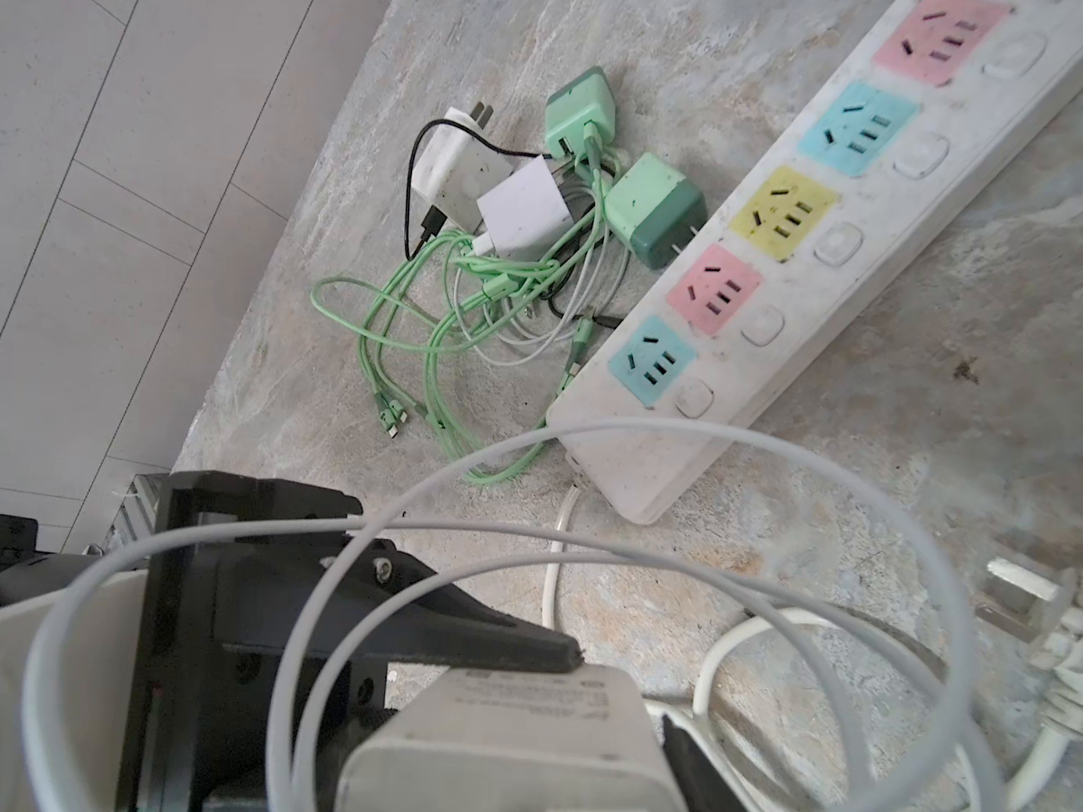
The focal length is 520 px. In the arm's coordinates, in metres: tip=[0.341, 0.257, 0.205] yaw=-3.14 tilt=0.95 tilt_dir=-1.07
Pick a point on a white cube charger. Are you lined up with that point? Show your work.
White cube charger: pixel (494, 759)
Going straight down, the gripper lands at: (503, 760)
Offset right in the image ~ 0.011 m
Offset up in the image ~ 0.004 m
Image right, in the arm's axes = (cos(yaw), sin(yaw)) = (cos(-3.14), sin(-3.14)) = (-1.000, -0.002)
Image up, in the arm's axes = (-sin(yaw), cos(yaw)) = (0.002, -1.000)
Move = offset right * image right + offset up * image up = 0.011 * (-1.000, -0.002) + 0.004 * (0.002, -1.000) = (-0.011, -0.004) m
Target = tip + move = (0.341, 0.257) + (-0.011, -0.004) = (0.330, 0.253) m
Distance to move = sqrt((-0.011)**2 + (-0.004)**2) = 0.012 m
Lined up (within 0.02 m)? 0.012 < 0.02, so yes
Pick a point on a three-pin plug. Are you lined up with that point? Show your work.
Three-pin plug: pixel (1077, 627)
Going straight down, the gripper lands at: (503, 760)
Offset right in the image ~ 0.114 m
Offset up in the image ~ 0.023 m
Image right, in the arm's axes = (cos(yaw), sin(yaw)) = (cos(-3.14), sin(-3.14)) = (-1.000, -0.002)
Image up, in the arm's axes = (-sin(yaw), cos(yaw)) = (0.002, -1.000)
Move = offset right * image right + offset up * image up = 0.114 * (-1.000, -0.002) + 0.023 * (0.002, -1.000) = (-0.114, -0.023) m
Target = tip + move = (0.341, 0.257) + (-0.114, -0.023) = (0.227, 0.234) m
Distance to move = sqrt((-0.114)**2 + (-0.023)**2) = 0.116 m
Lined up (within 0.02 m)? 0.116 >= 0.02, so no
